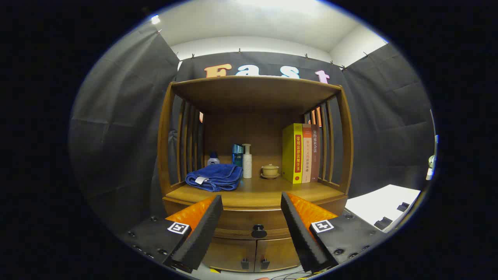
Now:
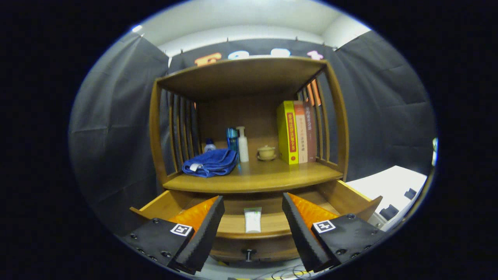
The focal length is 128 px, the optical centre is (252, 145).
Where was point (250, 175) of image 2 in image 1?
[253, 192]
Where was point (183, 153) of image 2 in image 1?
[187, 163]
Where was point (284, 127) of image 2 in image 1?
[291, 148]
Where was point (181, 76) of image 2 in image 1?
[194, 84]
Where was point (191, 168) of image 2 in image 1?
[197, 180]
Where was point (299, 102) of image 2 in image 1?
[308, 125]
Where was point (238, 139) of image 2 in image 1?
[243, 156]
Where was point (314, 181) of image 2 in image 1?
[316, 200]
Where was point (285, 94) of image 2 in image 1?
[293, 115]
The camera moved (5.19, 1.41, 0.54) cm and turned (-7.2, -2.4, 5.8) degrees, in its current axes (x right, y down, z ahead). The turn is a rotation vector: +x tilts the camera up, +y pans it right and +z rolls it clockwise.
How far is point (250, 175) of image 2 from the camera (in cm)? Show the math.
Match in image 1: (253, 192)
Lens distortion: too large to triangulate
Estimated depth ≈ 39.9 cm
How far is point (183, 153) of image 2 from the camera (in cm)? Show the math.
Match in image 1: (187, 163)
Lens distortion: too large to triangulate
Estimated depth ≈ 46.6 cm
